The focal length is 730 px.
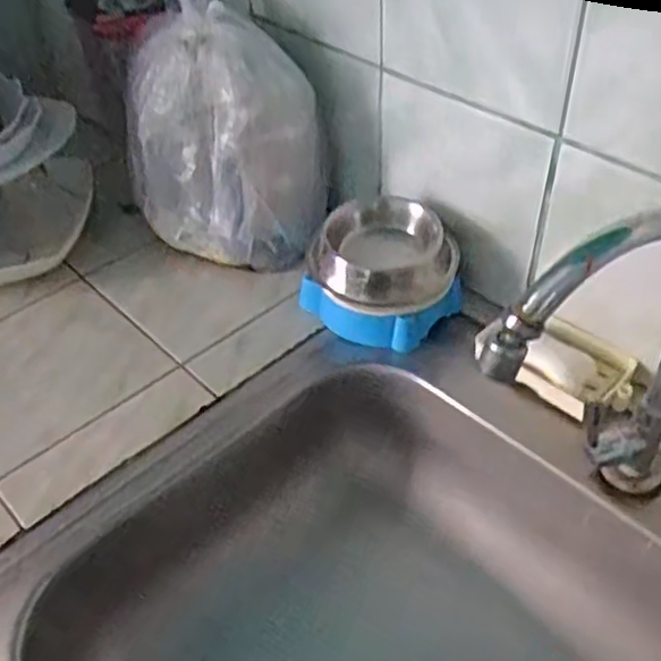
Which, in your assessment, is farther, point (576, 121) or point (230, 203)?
point (230, 203)

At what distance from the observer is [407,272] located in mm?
690

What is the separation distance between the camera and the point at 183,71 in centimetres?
71.2

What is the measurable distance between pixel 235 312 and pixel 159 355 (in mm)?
98

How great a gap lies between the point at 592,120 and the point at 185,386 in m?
0.422

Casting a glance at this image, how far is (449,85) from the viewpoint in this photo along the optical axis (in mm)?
649

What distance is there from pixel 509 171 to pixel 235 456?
0.353 meters

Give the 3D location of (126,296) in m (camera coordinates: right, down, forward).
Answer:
(-0.227, -0.038, 0.806)

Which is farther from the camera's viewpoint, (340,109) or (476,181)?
(340,109)

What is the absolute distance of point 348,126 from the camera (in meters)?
0.782

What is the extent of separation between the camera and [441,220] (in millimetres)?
690

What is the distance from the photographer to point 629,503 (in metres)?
0.588

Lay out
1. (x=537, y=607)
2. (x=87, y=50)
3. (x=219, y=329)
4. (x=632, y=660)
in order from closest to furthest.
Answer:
(x=632, y=660)
(x=537, y=607)
(x=219, y=329)
(x=87, y=50)

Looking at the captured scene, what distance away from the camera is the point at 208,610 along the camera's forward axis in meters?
0.634

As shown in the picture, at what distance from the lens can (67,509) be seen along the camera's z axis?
604 mm

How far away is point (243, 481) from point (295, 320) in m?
0.182

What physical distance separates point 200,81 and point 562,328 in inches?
16.63

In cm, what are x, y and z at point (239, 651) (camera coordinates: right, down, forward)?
(-8.1, 28.8, 64.4)

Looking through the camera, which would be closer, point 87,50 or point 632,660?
point 632,660

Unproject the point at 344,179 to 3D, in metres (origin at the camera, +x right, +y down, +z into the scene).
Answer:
(0.015, -0.170, 0.824)

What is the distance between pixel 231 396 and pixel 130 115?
33.4 centimetres

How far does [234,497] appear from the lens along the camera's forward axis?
65.5 centimetres

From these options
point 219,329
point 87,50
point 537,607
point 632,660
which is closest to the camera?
point 632,660
